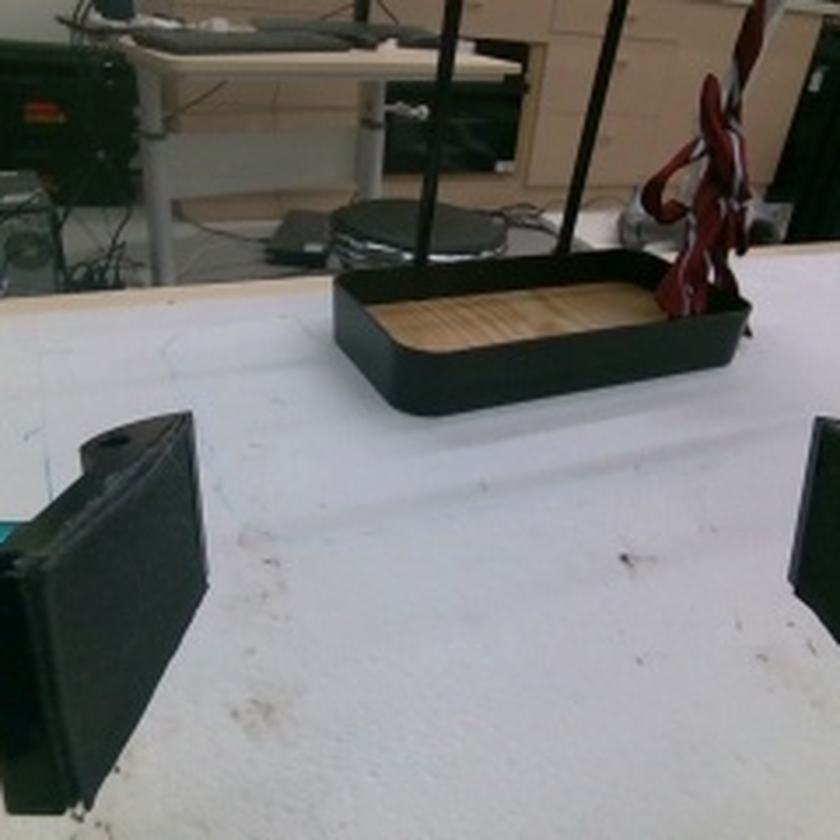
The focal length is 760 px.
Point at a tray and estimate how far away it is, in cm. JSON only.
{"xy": [540, 358], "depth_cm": 33.6}
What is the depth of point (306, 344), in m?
0.380
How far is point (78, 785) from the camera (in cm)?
7.0
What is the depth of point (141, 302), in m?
0.409
